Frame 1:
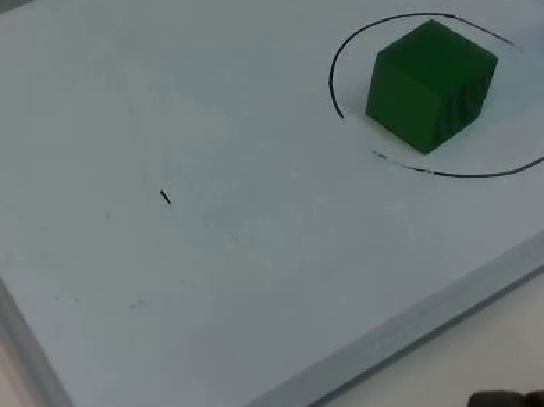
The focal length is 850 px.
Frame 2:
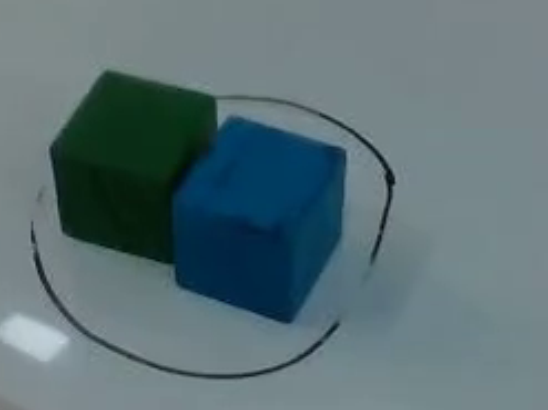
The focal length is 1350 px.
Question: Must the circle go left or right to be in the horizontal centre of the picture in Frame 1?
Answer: left

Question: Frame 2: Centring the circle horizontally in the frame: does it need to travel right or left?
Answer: right

